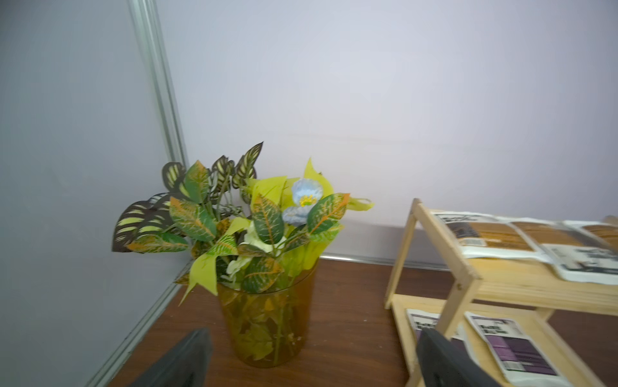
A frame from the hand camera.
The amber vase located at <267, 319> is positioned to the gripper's left.
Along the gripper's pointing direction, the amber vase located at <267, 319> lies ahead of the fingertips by 0.135 m.
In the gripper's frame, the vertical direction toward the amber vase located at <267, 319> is down.
